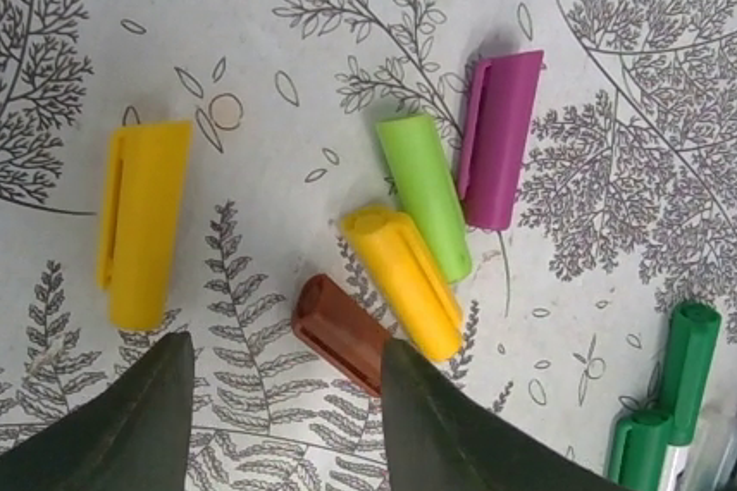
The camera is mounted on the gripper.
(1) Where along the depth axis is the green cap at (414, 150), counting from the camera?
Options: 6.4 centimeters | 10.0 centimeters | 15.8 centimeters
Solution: 15.8 centimeters
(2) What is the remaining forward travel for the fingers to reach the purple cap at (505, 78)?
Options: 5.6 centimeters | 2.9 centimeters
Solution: 5.6 centimeters
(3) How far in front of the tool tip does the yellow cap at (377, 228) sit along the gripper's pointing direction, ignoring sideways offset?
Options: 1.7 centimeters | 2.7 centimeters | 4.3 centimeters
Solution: 2.7 centimeters
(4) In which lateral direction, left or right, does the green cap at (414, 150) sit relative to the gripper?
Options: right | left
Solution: right
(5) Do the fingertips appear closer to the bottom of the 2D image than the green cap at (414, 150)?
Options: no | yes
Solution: yes
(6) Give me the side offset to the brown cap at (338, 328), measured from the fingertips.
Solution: 1.0 centimeters right.
